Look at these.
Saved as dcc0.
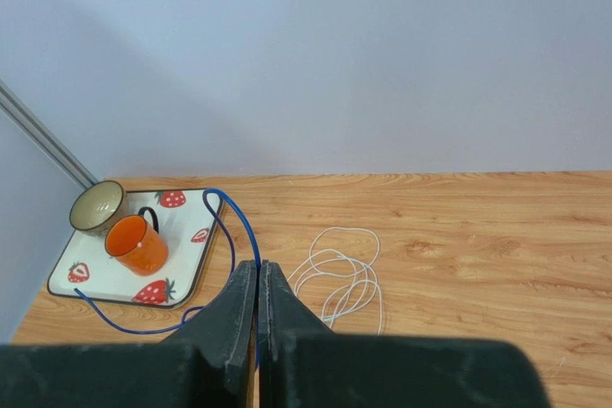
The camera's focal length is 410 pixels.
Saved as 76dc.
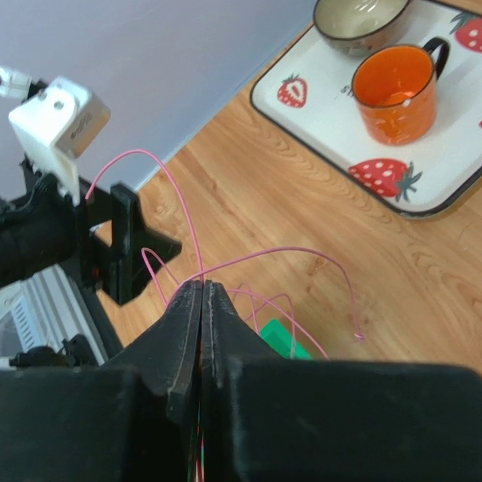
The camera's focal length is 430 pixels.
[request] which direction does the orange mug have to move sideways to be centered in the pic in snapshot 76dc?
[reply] Left.
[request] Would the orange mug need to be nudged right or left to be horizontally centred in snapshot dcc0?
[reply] Right.
